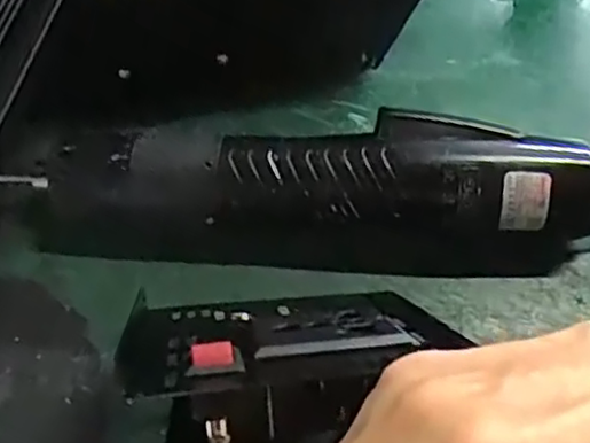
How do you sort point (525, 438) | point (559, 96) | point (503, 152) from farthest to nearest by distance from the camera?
1. point (559, 96)
2. point (503, 152)
3. point (525, 438)

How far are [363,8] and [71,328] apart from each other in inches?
6.42

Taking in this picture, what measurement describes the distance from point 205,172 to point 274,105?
0.221 ft

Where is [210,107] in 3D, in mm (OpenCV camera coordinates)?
(-35, -47, 317)

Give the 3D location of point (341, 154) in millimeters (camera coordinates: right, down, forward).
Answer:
(16, -23, 264)

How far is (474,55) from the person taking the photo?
331 millimetres

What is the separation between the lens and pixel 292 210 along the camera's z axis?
266 mm

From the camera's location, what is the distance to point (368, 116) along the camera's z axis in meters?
0.319

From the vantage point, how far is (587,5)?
1.120ft

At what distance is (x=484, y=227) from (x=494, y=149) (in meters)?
0.028

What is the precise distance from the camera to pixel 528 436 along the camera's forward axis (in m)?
0.128

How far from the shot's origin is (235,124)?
1.044 ft

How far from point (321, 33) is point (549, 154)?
0.102m

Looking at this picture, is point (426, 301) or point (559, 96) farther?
point (559, 96)

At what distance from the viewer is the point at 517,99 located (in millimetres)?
325

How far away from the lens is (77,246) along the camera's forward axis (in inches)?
11.26

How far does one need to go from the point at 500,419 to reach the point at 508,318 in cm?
14.9

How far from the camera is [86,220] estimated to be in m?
0.279

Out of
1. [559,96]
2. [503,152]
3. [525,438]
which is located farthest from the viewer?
[559,96]

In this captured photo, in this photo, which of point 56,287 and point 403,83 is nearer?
point 56,287

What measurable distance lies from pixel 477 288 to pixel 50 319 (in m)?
0.155

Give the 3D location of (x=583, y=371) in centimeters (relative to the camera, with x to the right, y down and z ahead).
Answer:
(5.8, 3.0, 15.0)
